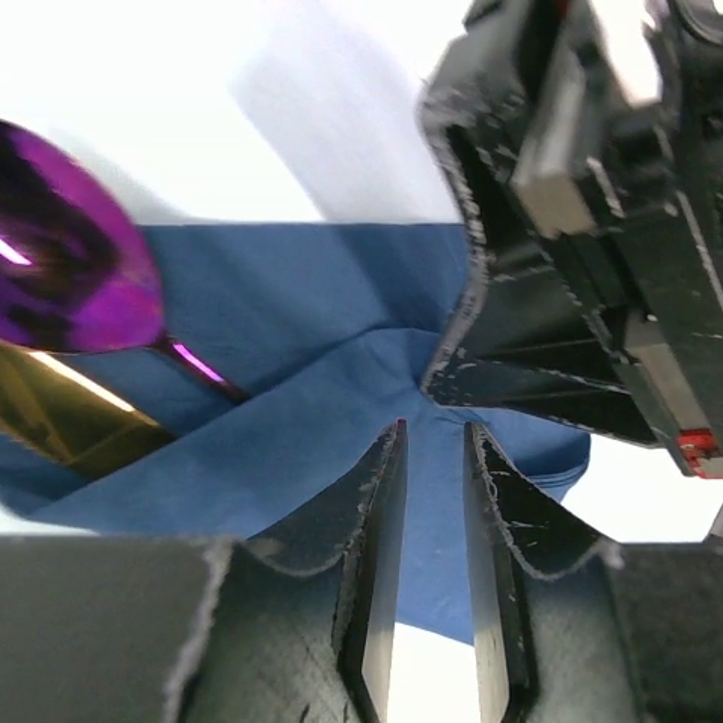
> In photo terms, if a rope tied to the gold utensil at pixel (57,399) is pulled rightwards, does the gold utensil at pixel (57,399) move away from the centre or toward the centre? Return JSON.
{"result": "toward the centre"}
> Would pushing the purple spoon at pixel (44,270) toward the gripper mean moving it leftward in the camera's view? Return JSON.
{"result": "no"}
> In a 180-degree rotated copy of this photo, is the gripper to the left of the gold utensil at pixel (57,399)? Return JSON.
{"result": "yes"}
